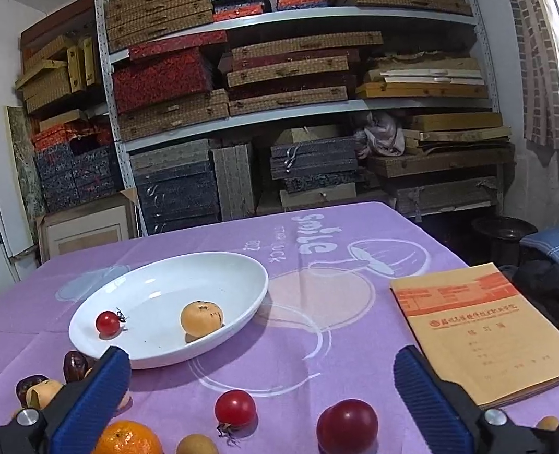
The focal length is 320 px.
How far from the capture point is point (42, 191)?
149.2 cm

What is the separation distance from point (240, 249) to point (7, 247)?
1449 millimetres

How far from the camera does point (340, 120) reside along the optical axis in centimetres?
158.4

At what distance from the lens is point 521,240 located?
95.8 cm

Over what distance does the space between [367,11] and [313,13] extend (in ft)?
0.85

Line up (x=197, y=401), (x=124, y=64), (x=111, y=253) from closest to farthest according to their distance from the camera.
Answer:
(x=197, y=401) < (x=111, y=253) < (x=124, y=64)

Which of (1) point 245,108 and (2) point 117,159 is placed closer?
(1) point 245,108

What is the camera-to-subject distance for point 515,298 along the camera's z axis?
28.9cm

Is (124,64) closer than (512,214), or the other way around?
(124,64)

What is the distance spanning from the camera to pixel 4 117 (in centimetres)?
119.1

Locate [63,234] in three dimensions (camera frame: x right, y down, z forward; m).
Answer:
(-1.108, 0.013, 1.389)

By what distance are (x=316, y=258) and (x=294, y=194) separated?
0.97 m

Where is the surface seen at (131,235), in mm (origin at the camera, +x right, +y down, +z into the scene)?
(-691, 27, 1396)

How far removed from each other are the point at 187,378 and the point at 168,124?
4.321ft

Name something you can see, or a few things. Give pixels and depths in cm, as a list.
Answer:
- tablecloth [319, 349]: 28.7 cm

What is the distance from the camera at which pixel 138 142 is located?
1.39 metres

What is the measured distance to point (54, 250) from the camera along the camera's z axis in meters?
1.40

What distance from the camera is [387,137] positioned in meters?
1.48
